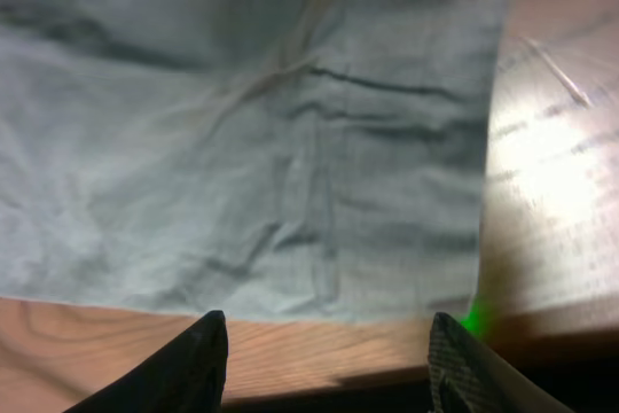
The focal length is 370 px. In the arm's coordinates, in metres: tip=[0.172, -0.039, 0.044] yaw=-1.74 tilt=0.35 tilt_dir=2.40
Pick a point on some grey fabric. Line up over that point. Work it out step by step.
Grey fabric: at (226, 147)
Where the gripper would land: (360, 194)
Error right in the image ≈ -0.052 m
Error up in the image ≈ 0.012 m
Image right, in the arm's axes = (cos(yaw), sin(yaw)) = (cos(-1.74), sin(-1.74)) = (-0.168, -0.986)
Image up, in the arm's axes = (-sin(yaw), cos(yaw)) = (0.986, -0.168)
Move = error right × image right + error up × image up = -0.052 × (-0.168, -0.986) + 0.012 × (0.986, -0.168) = (0.021, 0.049) m
New position = tip + move = (0.172, -0.039) + (0.021, 0.049) = (0.193, 0.010) m
Distance to move = √(0.021² + 0.049²) = 0.053 m
Lined up before the move (within 0.02 m)? 0.053 ≥ 0.02, so no
